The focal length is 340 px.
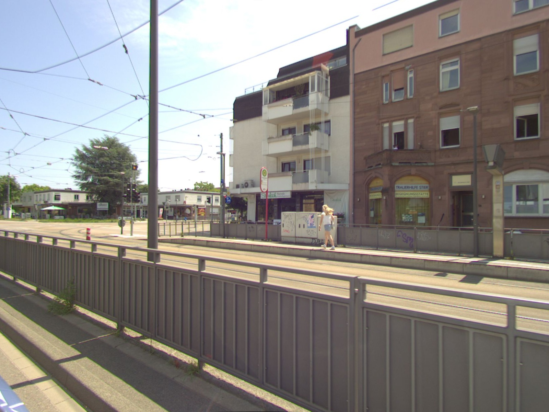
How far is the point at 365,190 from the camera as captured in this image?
2417 cm

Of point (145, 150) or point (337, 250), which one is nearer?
point (145, 150)

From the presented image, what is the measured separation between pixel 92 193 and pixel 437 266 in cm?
7782

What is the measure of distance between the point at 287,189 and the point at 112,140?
63742 millimetres

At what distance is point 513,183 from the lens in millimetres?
23171

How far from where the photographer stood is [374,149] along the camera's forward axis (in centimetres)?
2390

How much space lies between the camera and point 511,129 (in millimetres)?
19025

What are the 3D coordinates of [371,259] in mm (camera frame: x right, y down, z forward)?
(3141, 1693, 11293)

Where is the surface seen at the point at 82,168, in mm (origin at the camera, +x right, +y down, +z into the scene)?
(-41407, -7908, 72222)

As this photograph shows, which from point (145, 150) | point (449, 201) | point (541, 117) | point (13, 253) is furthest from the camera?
point (541, 117)

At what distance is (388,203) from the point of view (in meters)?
21.2

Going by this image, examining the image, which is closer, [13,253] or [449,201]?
[13,253]

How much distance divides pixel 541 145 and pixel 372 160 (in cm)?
882

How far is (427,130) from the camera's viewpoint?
71.2ft

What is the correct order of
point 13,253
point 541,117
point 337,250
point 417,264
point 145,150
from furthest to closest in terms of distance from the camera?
point 541,117 → point 337,250 → point 417,264 → point 13,253 → point 145,150

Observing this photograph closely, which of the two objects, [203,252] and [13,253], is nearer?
[13,253]

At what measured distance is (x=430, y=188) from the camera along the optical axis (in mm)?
21640

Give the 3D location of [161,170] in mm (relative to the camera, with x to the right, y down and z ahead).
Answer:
(-1254, -389, 3757)

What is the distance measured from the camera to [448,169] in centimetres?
2095

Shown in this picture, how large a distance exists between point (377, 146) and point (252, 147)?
11.7 meters

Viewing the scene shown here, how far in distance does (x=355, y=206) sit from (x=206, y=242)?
12337 mm

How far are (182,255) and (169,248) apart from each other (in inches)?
105

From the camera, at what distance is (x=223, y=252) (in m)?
12.9
